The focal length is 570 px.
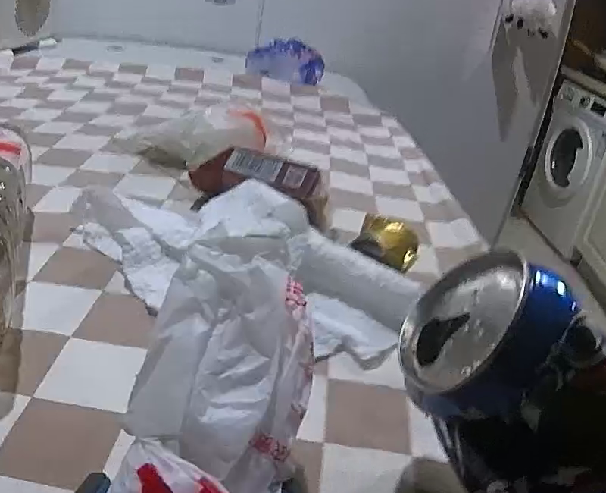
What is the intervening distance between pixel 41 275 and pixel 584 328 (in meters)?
0.249

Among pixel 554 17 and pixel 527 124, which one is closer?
pixel 554 17

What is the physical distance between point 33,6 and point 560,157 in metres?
2.737

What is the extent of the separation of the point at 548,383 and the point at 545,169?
3.174 m

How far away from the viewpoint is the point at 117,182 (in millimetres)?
396

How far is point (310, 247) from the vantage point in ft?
0.983

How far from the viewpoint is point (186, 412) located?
0.388 ft

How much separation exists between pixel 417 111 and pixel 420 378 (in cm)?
101.6

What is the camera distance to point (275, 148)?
1.749 feet

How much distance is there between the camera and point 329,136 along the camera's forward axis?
24.28 inches

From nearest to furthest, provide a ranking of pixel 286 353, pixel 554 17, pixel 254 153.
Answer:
pixel 286 353 → pixel 254 153 → pixel 554 17

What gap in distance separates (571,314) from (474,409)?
0.041m

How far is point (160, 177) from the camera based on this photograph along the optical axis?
16.48 inches

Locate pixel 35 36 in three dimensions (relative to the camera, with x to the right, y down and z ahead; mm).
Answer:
(-425, -376, 836)

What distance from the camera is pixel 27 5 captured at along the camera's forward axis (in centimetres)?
78.5

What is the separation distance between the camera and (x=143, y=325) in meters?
0.254

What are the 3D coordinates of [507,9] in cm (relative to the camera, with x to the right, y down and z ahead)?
(41.5, -47.7, 100.3)

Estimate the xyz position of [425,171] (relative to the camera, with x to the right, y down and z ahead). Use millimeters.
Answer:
(125, -79, 566)

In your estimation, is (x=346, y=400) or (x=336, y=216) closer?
(x=346, y=400)

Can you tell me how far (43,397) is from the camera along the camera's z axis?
19.8 centimetres

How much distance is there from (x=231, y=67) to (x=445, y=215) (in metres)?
0.580

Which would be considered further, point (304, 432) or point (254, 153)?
point (254, 153)

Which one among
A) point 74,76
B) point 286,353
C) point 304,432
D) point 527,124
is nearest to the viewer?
point 286,353
